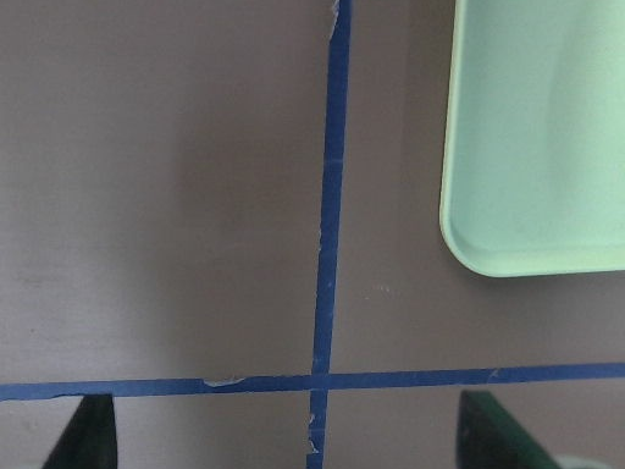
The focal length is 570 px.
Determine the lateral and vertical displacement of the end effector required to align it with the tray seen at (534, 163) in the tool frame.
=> 13.1 cm to the right; 6.3 cm up
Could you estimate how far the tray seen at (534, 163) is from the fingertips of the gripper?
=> 20.7 cm
